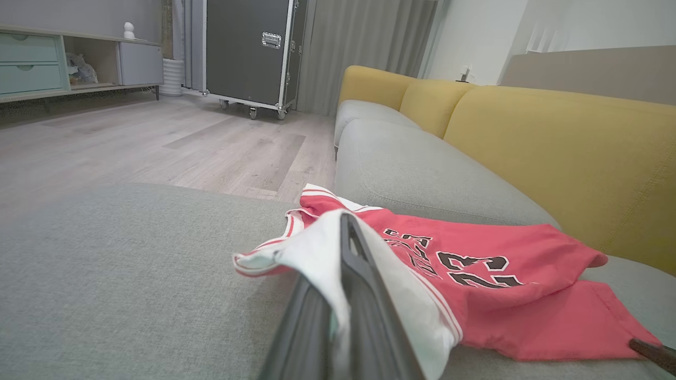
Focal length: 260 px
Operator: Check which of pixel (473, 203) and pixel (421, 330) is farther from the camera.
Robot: pixel (473, 203)
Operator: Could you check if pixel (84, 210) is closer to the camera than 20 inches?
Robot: yes
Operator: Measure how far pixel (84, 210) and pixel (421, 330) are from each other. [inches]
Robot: 15.0
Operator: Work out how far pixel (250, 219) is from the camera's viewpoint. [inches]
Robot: 13.1
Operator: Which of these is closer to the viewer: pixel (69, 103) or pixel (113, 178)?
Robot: pixel (113, 178)
